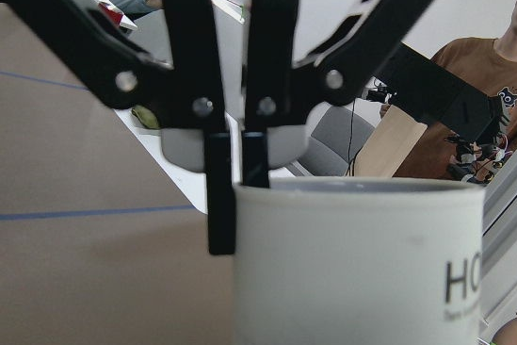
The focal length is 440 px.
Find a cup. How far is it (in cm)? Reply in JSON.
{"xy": [356, 269], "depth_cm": 10.9}
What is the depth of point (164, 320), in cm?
52.8
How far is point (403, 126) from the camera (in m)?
1.207
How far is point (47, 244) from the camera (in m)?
0.531
